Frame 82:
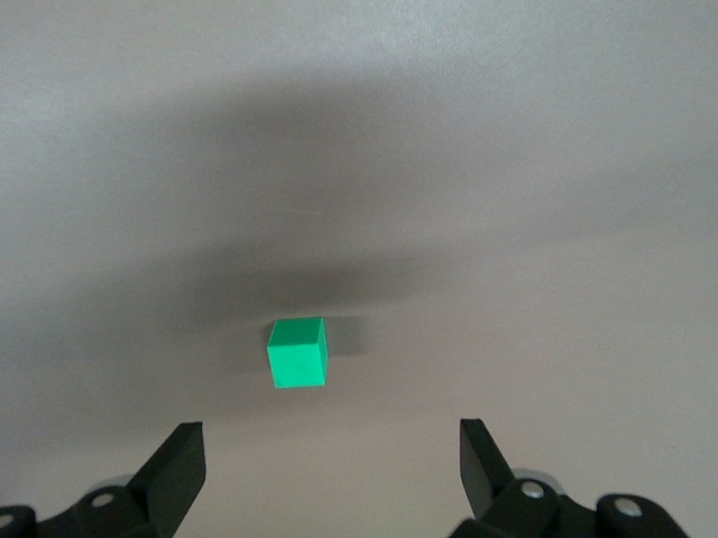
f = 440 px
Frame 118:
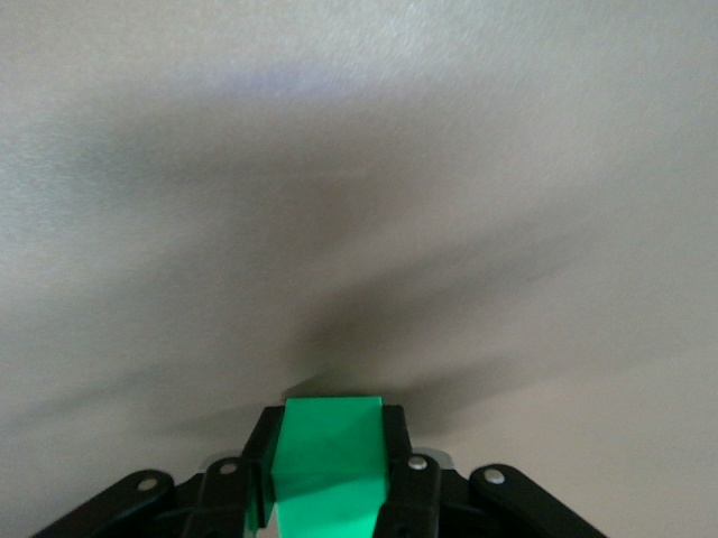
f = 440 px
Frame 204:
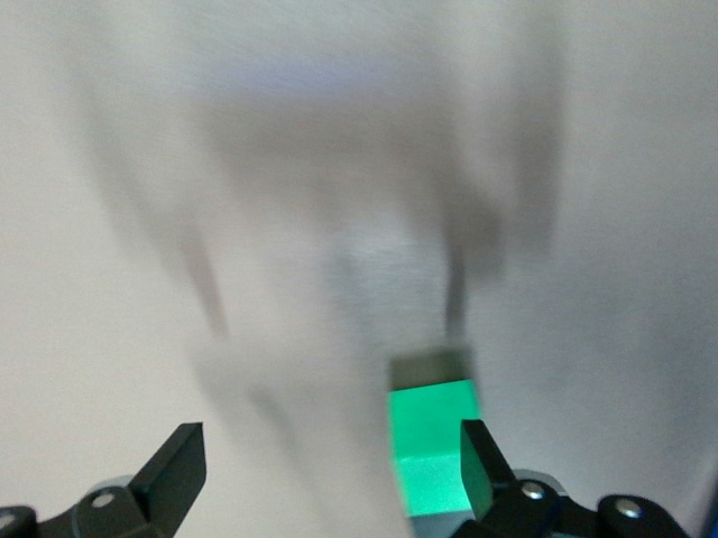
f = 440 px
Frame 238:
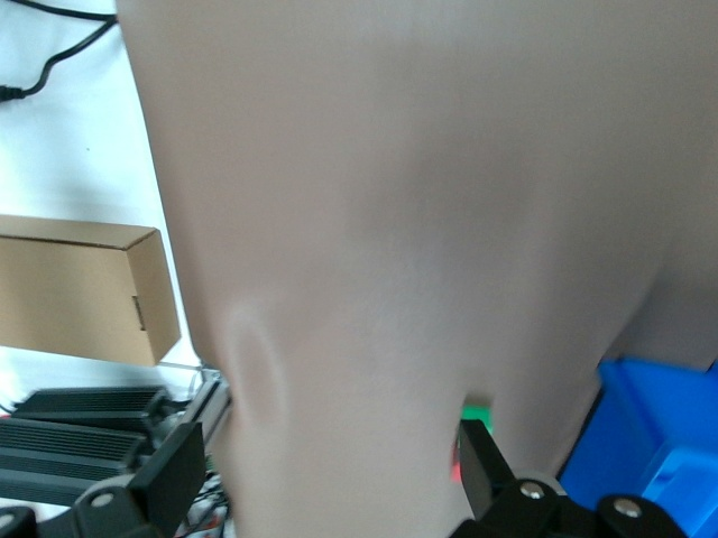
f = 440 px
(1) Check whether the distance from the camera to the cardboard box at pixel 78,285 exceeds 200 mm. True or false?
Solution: True
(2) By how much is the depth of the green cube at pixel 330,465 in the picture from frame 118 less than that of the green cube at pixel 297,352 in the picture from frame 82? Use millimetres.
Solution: 158 mm
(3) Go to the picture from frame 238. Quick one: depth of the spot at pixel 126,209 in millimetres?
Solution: 488 mm
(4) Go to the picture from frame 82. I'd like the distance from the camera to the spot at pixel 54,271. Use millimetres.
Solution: 300 mm
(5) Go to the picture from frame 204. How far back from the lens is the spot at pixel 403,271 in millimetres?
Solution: 157 mm
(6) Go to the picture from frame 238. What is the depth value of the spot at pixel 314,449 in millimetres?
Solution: 639 mm
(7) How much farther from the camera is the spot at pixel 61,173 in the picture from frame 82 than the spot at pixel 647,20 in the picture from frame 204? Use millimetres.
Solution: 151 mm
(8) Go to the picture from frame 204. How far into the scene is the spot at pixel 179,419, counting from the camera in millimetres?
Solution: 191 mm
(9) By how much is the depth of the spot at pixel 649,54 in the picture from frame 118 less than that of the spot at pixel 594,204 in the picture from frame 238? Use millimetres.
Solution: 301 mm
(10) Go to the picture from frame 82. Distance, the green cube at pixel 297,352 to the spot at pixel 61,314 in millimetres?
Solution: 181 mm
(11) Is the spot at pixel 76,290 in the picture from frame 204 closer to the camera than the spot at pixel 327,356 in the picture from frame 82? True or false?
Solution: True
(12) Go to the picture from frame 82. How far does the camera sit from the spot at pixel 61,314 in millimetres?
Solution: 315 mm
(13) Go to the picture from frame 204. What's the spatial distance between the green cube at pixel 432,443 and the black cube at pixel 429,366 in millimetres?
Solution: 30 mm
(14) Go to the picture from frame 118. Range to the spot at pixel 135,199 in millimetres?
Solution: 129 mm
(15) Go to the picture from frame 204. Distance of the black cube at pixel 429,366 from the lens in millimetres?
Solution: 176 mm
